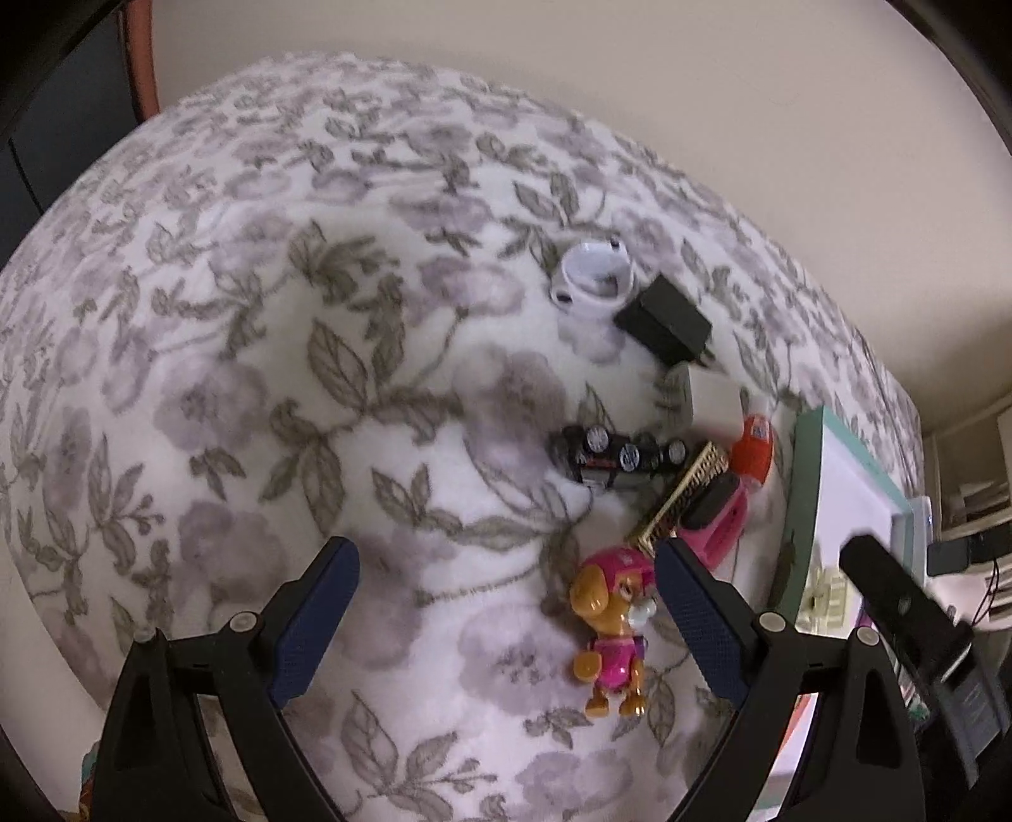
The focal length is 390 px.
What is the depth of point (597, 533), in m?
0.19
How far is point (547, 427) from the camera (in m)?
0.20
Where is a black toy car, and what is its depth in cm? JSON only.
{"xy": [599, 458], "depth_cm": 16.8}
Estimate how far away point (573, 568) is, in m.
0.18
